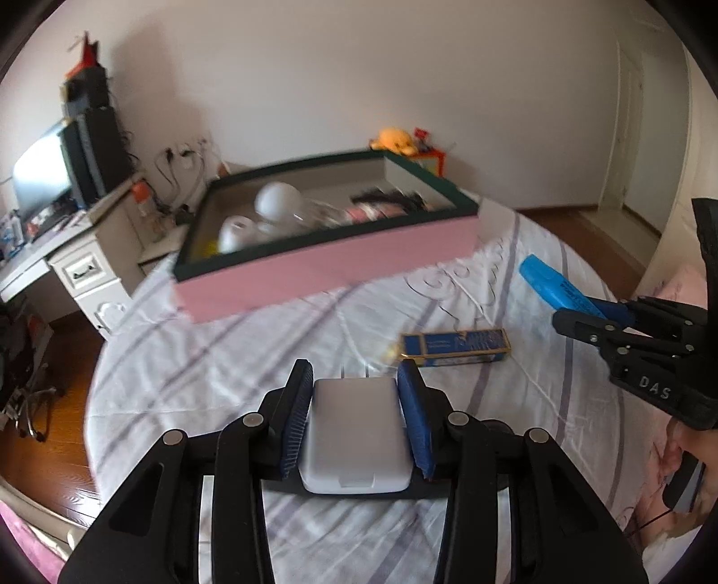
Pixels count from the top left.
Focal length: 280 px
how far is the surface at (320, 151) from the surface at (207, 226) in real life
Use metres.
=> Roughly 1.057 metres.
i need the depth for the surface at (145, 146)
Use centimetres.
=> Approximately 85.5 centimetres.
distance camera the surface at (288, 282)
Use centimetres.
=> Its depth is about 21.8 centimetres.
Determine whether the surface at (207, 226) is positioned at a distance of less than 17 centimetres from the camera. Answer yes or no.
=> No
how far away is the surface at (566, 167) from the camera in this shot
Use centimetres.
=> The depth is 158.6 centimetres.
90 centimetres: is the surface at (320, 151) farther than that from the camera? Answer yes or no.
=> Yes
